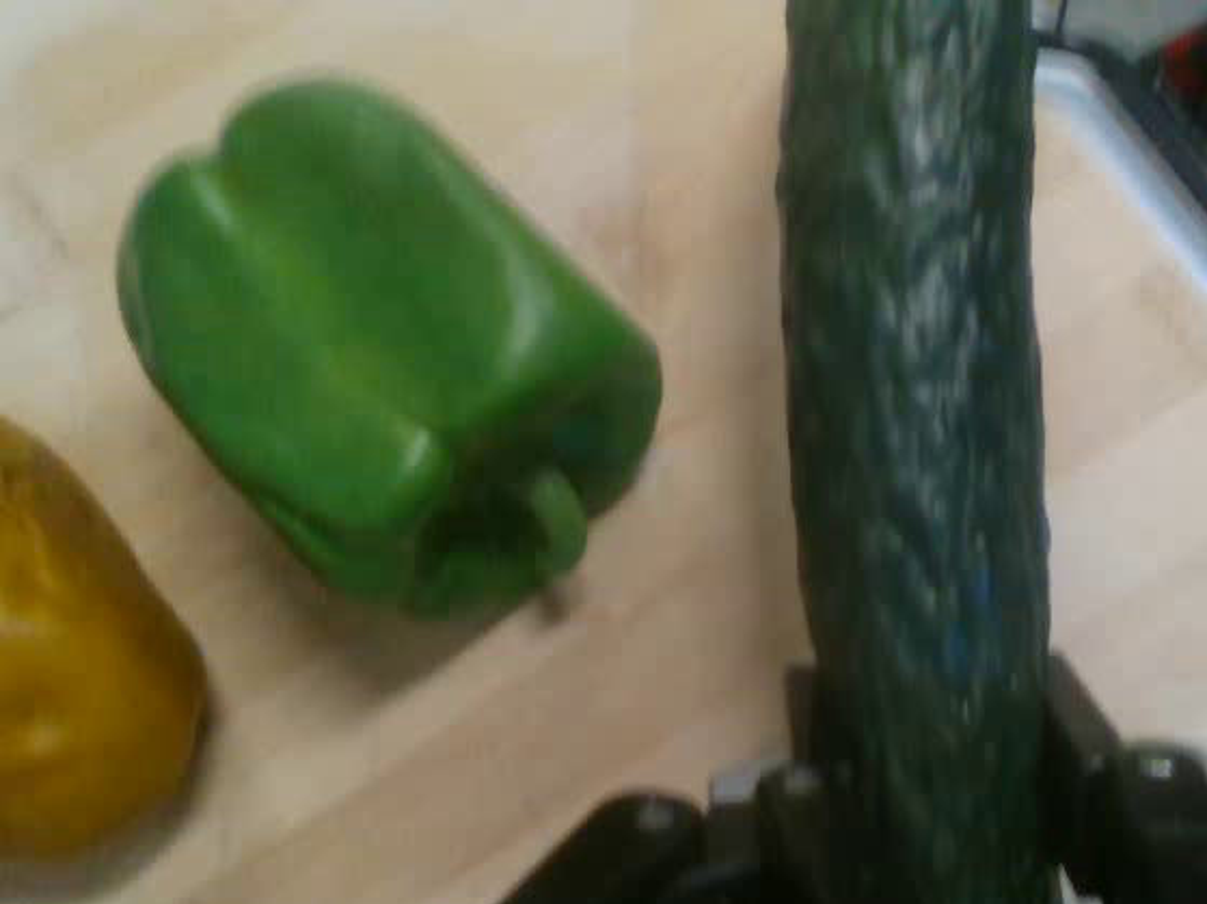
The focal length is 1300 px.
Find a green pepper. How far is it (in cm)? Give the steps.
Position in the image: (378, 357)
Edges: (179, 158), (582, 552)
Size in the image = √((582 - 179)² + (552 - 158)²) = 564 px
Real size ≈ 8.9 cm
Distance = focal length · real size / size in the image = 1300 · 8.9 / 564 = 20.5 cm
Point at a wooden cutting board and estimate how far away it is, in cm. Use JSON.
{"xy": [672, 672], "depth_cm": 24.1}
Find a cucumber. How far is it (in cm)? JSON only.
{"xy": [912, 432], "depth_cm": 15.8}
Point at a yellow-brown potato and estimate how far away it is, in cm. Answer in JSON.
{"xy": [76, 672], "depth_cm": 20.5}
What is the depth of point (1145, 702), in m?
0.24
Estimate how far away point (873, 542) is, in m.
0.16
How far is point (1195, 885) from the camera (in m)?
0.11
